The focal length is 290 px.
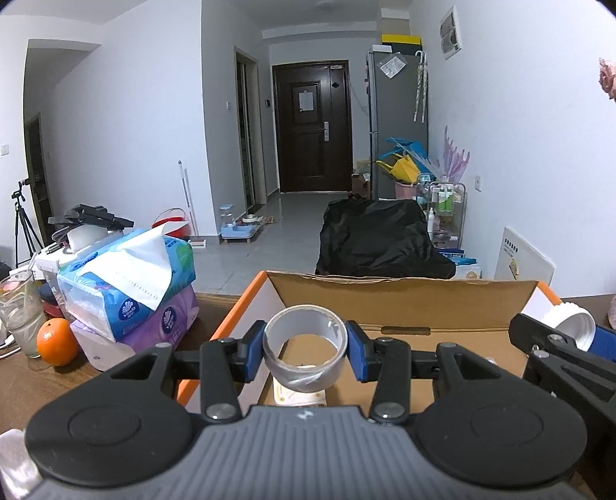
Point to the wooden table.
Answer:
(23, 384)

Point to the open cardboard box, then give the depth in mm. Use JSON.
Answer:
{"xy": [404, 300], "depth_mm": 298}

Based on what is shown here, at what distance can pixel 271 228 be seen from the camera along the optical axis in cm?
298.6

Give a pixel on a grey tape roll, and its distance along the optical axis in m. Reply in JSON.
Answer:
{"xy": [304, 350], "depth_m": 0.296}

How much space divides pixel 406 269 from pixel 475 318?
96.4 cm

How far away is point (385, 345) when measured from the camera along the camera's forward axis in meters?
0.103

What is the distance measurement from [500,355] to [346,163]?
4.300 meters

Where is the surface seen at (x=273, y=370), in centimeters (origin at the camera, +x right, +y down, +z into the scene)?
(-1.6, 5.4, 13.0)

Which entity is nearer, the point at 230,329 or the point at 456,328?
the point at 230,329

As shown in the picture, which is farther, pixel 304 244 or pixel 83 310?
pixel 304 244

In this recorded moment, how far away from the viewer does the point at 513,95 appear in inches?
34.20

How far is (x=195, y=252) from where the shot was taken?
250.1cm

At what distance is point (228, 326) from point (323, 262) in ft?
2.974

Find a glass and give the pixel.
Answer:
(21,312)

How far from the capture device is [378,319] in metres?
0.315

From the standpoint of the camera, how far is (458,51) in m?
1.314

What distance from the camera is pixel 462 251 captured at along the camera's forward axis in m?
1.622

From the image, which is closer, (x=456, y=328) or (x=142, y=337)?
(x=142, y=337)

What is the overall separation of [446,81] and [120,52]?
3.076 meters

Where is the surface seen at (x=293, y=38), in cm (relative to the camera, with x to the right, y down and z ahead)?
(-19.3, -332.2, 346.1)

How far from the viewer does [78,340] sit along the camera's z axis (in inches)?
9.16
